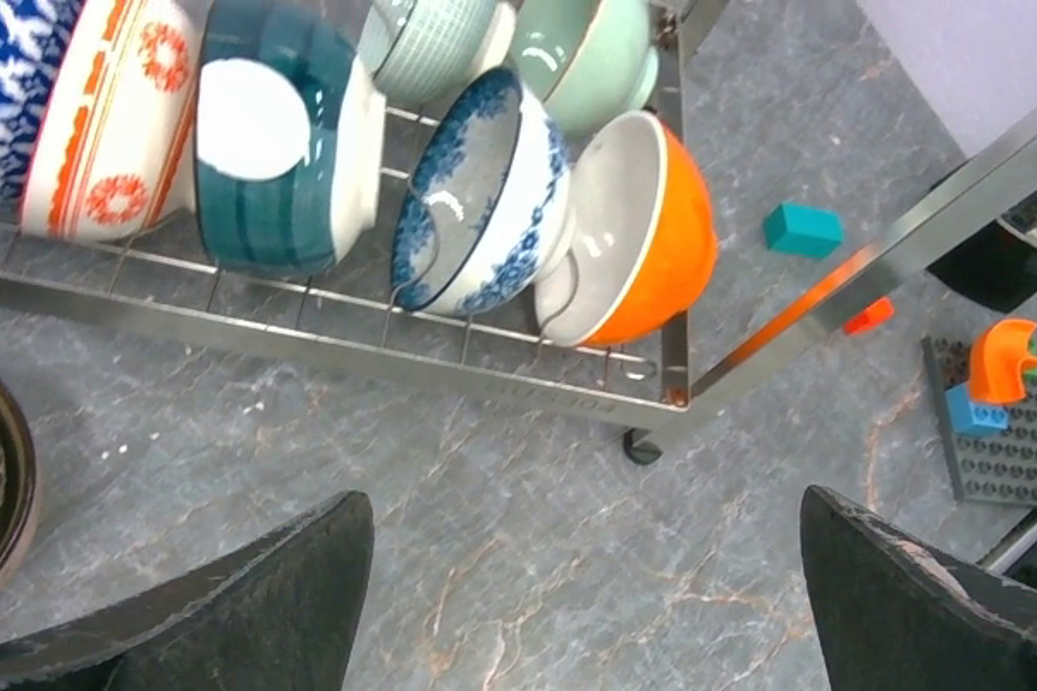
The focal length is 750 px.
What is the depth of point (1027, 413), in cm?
56.3
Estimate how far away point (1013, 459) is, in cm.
54.1
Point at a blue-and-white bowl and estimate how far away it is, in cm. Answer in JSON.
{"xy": [482, 236], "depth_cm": 29.6}
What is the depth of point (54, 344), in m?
0.339
